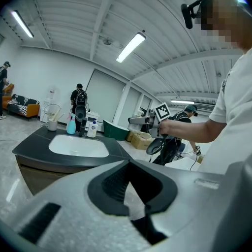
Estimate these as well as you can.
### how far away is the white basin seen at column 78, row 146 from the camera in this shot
0.50 metres

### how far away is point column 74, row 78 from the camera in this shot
2.25 metres

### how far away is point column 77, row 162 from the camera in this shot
0.35 metres

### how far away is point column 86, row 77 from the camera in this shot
2.49 metres

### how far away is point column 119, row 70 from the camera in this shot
2.70 metres

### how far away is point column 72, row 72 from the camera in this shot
2.13 metres

